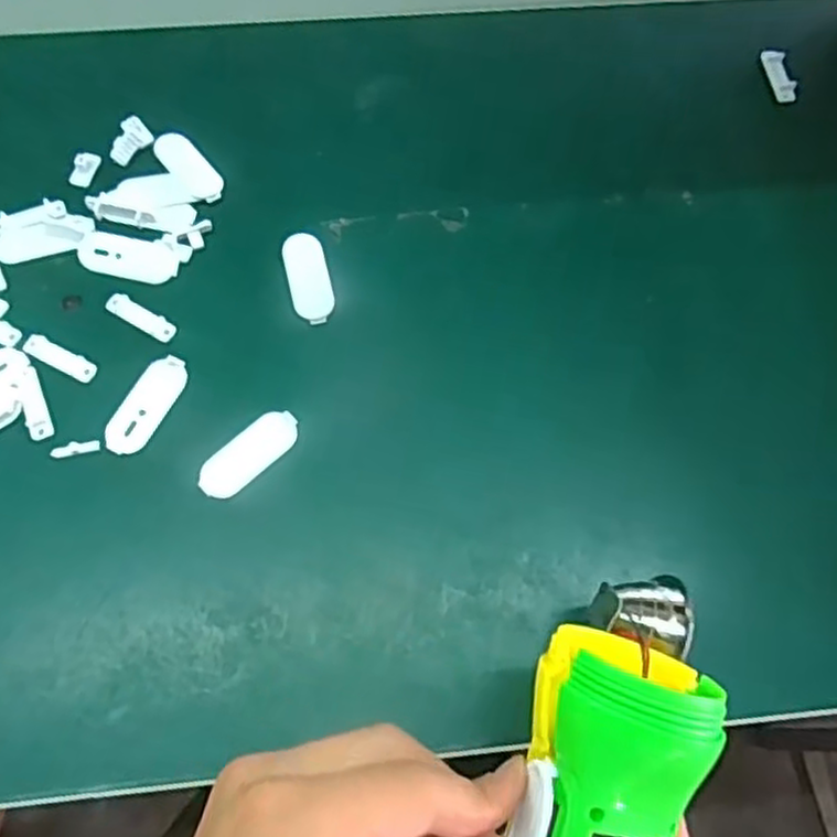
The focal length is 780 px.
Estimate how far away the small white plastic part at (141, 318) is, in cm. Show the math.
Opposite edges: (108, 298), (173, 337)
Real size ≈ 3.6 cm
Size in pixels = √((173 − 108)² + (337 − 298)²) = 76 px
Distance from the camera = focal length × real size ÷ size in pixels = 780 × 3.6 ÷ 76 = 36.9 cm
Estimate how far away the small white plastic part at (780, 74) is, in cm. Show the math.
Opposite edges: (768, 49), (790, 104)
Real size ≈ 3.4 cm
Size in pixels = √((790 − 768)² + (104 − 49)²) = 59 px
Distance from the camera = focal length × real size ÷ size in pixels = 780 × 3.4 ÷ 59 = 44.9 cm
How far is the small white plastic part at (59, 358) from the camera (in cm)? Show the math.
Opposite edges: (25, 340), (94, 377)
Real size ≈ 3.7 cm
Size in pixels = √((94 − 25)² + (377 − 340)²) = 78 px
Distance from the camera = focal length × real size ÷ size in pixels = 780 × 3.7 ÷ 78 = 37.0 cm
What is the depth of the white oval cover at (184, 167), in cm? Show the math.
Opposite edges: (160, 135), (218, 200)
Real size ≈ 4.5 cm
Size in pixels = √((218 − 160)² + (200 − 135)²) = 87 px
Distance from the camera = focal length × real size ÷ size in pixels = 780 × 4.5 ÷ 87 = 40.3 cm
